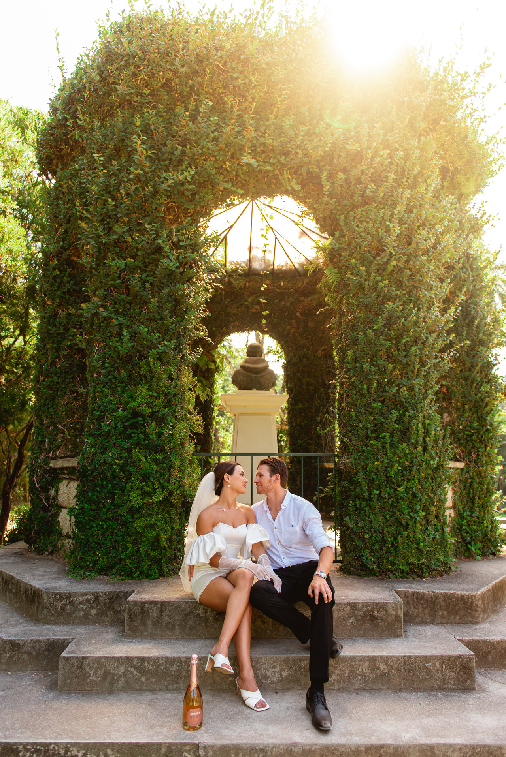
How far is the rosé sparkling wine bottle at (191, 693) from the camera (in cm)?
258.2
